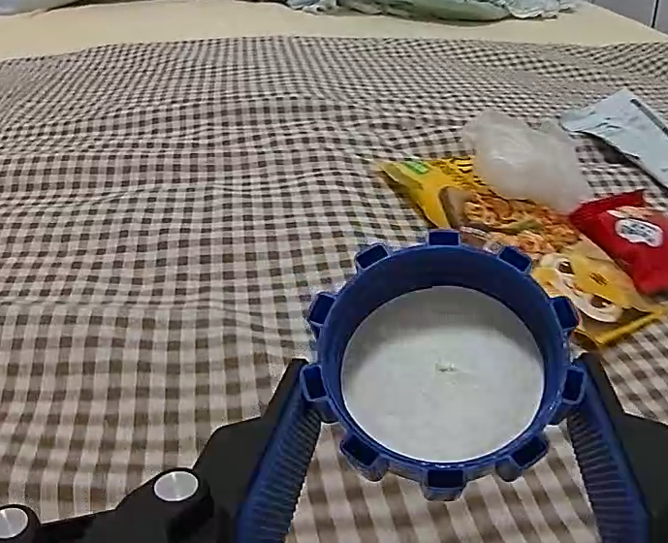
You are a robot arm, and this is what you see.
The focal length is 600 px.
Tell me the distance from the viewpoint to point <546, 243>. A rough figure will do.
Depth: 13 in.
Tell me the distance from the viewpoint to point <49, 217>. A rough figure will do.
Depth: 14 in.
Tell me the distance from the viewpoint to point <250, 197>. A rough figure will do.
Depth: 15 in.
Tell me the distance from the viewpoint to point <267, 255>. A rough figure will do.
Depth: 13 in.
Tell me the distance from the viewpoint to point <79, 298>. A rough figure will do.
Depth: 12 in.
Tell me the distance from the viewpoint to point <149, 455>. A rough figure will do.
Depth: 8 in.
